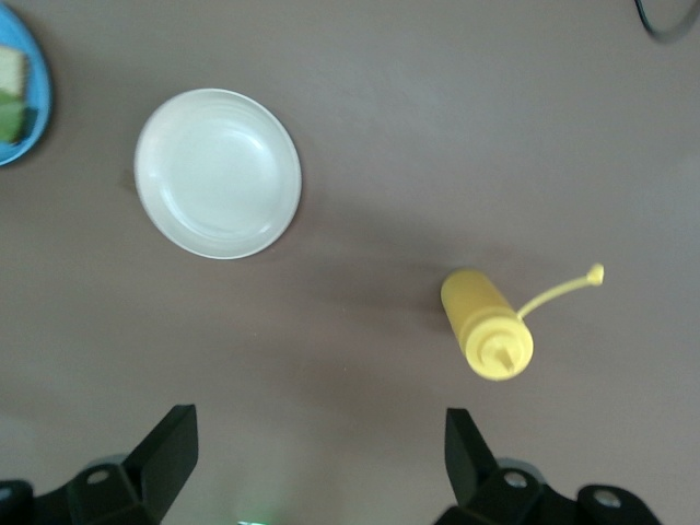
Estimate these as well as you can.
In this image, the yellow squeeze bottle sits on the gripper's right.
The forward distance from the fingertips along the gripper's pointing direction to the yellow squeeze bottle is 8.2 inches.
